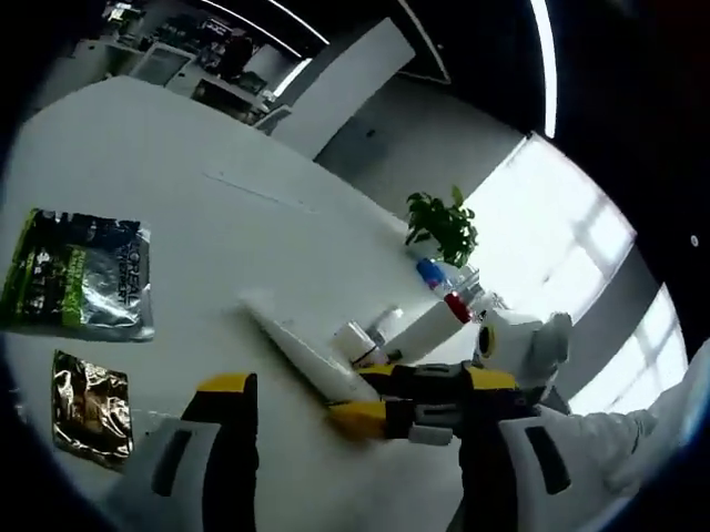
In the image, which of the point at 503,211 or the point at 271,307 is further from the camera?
the point at 503,211

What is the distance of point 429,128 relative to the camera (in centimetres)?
270.8

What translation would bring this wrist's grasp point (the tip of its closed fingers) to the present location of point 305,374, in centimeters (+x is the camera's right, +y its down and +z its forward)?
(-4.2, 4.0, 5.3)

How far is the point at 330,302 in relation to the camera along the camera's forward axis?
0.31m

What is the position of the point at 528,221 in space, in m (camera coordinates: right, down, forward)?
(1.816, -0.475, 2.014)

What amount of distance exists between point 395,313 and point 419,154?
9.533 ft

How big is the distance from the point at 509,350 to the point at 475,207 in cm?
264.4

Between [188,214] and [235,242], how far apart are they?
0.238 ft

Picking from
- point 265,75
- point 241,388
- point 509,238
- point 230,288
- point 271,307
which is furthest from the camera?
point 265,75

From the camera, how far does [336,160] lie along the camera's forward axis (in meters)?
3.48

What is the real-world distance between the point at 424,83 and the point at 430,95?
1.228ft

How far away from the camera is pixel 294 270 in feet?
1.01

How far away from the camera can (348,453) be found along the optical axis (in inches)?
6.07

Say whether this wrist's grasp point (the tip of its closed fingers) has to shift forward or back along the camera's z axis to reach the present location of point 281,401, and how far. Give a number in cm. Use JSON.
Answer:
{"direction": "forward", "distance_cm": 3.3}

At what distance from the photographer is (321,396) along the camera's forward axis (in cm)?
18.8

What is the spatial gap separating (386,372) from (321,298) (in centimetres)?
13.8

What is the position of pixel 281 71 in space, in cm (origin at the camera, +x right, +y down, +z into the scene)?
(-174.4, -432.9, 369.0)

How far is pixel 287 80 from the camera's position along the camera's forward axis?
12.776ft

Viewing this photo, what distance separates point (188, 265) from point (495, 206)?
2733mm

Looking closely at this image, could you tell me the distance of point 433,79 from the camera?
266.0 cm

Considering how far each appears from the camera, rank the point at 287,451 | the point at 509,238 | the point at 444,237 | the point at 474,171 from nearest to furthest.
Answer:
the point at 287,451, the point at 444,237, the point at 509,238, the point at 474,171

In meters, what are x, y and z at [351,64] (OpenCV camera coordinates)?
(-0.098, -2.395, 2.045)

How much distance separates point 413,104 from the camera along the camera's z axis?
2.89 meters

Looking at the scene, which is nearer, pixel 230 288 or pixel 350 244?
pixel 230 288

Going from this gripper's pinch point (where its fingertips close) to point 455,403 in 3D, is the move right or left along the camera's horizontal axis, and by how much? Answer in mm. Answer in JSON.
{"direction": "right", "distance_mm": 78}

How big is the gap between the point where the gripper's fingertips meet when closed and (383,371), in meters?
0.10

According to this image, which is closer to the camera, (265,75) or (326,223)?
(326,223)
